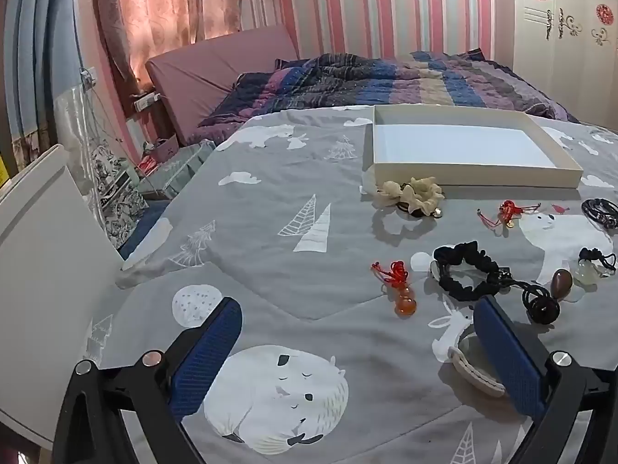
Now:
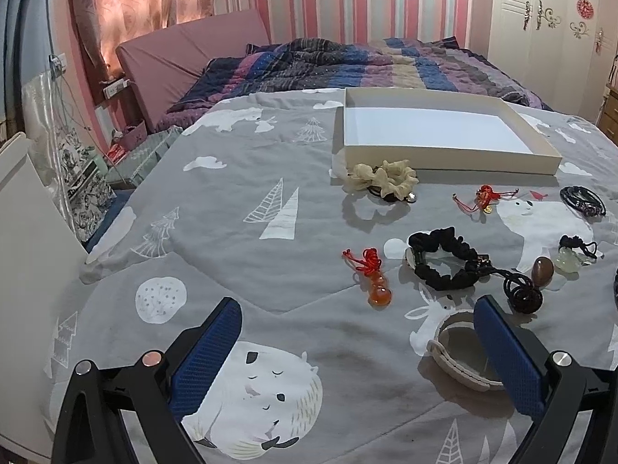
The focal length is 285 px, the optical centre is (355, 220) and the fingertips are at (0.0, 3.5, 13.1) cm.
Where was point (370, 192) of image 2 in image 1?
[398, 208]
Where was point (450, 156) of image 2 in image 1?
[475, 172]
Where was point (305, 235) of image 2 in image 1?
[336, 249]
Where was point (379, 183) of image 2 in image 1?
[407, 199]
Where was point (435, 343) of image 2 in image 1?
[454, 350]
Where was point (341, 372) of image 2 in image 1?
[364, 375]
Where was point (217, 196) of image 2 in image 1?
[252, 210]
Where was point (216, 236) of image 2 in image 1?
[251, 248]
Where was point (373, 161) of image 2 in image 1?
[401, 179]
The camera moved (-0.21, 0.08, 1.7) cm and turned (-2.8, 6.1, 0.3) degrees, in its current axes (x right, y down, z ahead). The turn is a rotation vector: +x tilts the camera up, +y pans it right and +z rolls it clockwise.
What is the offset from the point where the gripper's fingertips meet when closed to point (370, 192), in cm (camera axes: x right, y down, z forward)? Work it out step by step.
Same point in image 1: (398, 208)
Lens distortion: small
With the camera's turn undone = (398, 208) rotated by (2.8, -6.1, -0.3) degrees = (367, 194)
Disparity in x = 367 − 370 = -3 px, too small to triangulate
Estimated depth ≈ 32.0 cm
Right of the camera = (x − centre x) × depth ÷ focal length = (370 − 355) × 32.0 ÷ 285 = 1.7 cm
Down from the camera = (y − centre y) × depth ÷ focal length = (192 − 220) × 32.0 ÷ 285 = -3.1 cm
From the fingertips = (right, down, depth) − fingertips = (1.7, -3.1, 32.0) − (0.0, 3.5, 13.1) = (1.7, -6.6, 18.9) cm
Between the fingers? no
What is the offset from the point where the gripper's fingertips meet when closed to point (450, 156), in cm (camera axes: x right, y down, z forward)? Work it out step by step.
Same point in image 1: (475, 172)
Lens distortion: too large to triangulate
Estimated depth ≈ 34.0 cm
Right of the camera ≈ 12.0 cm
Down from the camera ≈ -8.1 cm
From the fingertips = (right, down, depth) − fingertips = (12.0, -8.1, 34.0) − (0.0, 3.5, 13.1) = (12.0, -11.6, 20.9) cm
Between the fingers? no
